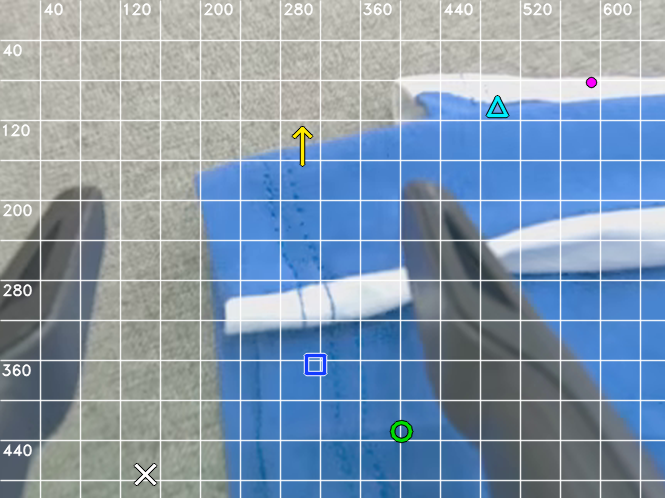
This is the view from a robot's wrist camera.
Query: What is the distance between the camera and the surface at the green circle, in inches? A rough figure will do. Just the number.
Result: 5
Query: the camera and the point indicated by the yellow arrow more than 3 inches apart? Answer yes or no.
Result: Yes
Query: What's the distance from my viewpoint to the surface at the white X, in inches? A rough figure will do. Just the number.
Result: 5
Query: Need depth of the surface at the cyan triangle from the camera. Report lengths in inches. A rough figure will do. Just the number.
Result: 6
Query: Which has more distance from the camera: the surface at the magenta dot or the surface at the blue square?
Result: surface at the magenta dot
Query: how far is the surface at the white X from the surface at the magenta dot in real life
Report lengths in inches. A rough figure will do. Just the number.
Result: 5
